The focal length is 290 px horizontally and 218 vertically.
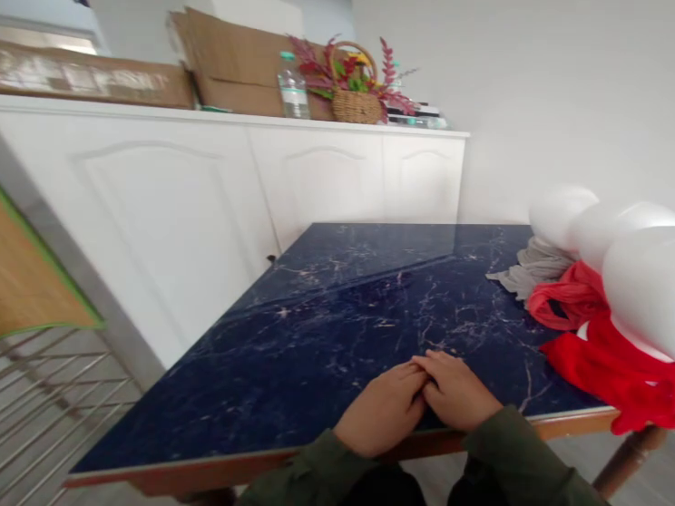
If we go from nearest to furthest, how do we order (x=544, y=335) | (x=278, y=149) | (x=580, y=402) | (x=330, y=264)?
(x=580, y=402)
(x=544, y=335)
(x=330, y=264)
(x=278, y=149)

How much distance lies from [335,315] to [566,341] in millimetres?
394

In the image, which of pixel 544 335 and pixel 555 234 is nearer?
pixel 544 335

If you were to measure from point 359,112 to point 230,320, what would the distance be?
80.6cm

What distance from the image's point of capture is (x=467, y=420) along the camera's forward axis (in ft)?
0.96

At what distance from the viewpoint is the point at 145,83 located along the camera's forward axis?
31.74 inches

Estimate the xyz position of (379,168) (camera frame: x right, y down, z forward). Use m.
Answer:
(0.140, -0.413, 1.054)

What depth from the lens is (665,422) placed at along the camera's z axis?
0.27 meters

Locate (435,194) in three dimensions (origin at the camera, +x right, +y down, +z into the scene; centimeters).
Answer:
(41.2, -34.7, 122.0)

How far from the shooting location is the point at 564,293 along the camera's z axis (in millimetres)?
442

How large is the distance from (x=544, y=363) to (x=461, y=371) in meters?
0.15

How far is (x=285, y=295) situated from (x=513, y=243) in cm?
64.2

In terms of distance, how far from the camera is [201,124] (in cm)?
85.5

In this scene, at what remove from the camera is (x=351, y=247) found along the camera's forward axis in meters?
0.86

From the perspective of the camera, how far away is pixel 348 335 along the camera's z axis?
517 mm

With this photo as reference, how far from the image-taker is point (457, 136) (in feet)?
3.46

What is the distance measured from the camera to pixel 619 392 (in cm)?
28.0

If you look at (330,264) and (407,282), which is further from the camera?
(330,264)

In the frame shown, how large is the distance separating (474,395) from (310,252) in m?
0.63

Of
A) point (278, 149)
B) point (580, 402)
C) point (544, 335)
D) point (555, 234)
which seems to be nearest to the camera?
point (580, 402)

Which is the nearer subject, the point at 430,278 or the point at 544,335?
the point at 544,335

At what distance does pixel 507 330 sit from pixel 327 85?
3.360 ft

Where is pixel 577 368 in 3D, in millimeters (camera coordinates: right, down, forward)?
(314, 218, 321)
